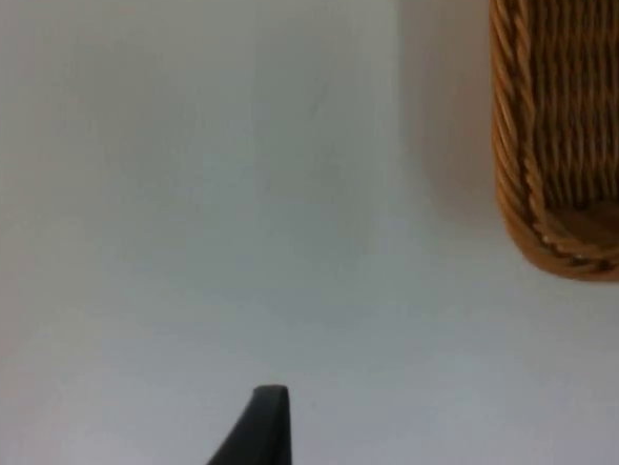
the spot at pixel <166, 334> range from camera:
11.8 inches
sensor-to-spot at pixel <55, 344> distance:
11.7 inches
the spot at pixel <308, 456> distance from viewpoint:
11.8 inches
